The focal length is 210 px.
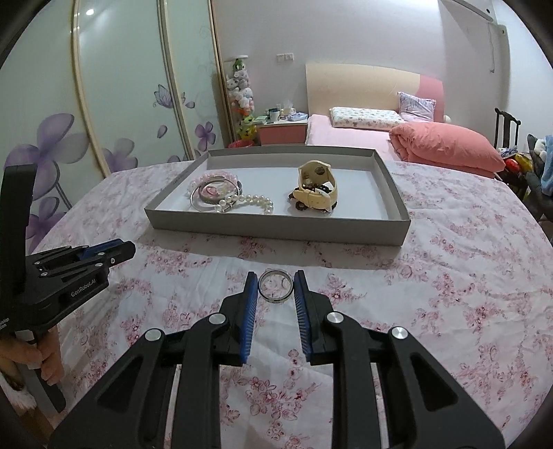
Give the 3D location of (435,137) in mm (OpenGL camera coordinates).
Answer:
(832, 456, -816)

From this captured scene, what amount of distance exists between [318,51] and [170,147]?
1.62 m

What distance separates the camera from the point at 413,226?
0.22 meters

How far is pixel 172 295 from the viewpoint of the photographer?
184 mm

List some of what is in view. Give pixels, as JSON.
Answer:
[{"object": "silver ring", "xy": [276, 286]}]

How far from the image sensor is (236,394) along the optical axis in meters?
0.11

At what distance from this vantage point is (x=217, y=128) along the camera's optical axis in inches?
76.17

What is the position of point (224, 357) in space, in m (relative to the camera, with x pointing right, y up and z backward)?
(-0.019, -0.048, -0.065)

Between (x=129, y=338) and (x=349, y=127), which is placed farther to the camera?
(x=349, y=127)

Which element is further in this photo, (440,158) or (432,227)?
(440,158)

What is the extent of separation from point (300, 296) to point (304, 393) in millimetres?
81

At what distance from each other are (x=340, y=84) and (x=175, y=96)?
1.47 m

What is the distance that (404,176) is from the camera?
1.043ft

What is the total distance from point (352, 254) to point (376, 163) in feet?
0.66

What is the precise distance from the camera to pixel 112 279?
0.660ft

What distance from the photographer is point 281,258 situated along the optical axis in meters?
0.21

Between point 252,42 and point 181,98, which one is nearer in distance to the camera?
point 181,98

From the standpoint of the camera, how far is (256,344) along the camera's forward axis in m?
0.14
